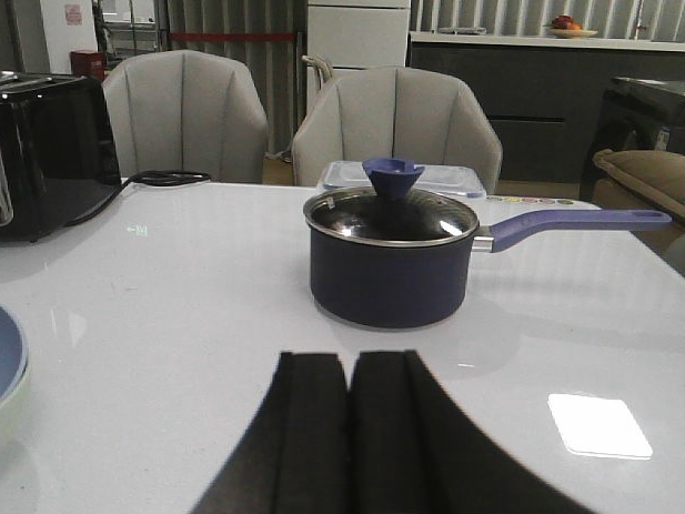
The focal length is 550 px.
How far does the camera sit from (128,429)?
380 mm

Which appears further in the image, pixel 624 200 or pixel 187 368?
pixel 624 200

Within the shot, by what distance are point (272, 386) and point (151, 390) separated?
0.354 meters

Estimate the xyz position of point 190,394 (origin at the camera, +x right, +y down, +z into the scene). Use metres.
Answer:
(-0.115, 0.104, 0.416)

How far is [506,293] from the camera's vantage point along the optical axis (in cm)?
59.3

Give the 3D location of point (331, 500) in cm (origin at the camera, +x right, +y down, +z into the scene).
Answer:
(-0.1, 3.2, 7.4)

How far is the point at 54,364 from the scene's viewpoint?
0.445 meters

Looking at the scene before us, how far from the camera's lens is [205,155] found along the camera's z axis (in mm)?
1570

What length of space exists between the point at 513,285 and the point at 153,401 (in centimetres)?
39.4

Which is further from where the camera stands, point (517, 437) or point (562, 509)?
point (517, 437)

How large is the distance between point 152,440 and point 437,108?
114.1 centimetres

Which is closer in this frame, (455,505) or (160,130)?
(455,505)

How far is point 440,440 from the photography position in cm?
8.4

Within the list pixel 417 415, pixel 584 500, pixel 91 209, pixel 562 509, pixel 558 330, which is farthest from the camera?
pixel 91 209

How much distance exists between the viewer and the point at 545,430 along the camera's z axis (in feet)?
1.301

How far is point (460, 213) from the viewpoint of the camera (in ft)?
1.802

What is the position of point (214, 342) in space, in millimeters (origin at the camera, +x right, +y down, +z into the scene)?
(-112, 75, 483)

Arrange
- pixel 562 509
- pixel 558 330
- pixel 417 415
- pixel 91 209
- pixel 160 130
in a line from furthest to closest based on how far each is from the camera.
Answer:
1. pixel 160 130
2. pixel 91 209
3. pixel 558 330
4. pixel 417 415
5. pixel 562 509

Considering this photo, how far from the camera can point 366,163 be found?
0.533 m

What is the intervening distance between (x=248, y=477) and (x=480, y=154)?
4.187 feet

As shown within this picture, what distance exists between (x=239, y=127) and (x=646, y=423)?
4.248 ft

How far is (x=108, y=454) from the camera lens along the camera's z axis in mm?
358

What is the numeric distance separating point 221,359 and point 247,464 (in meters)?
0.394
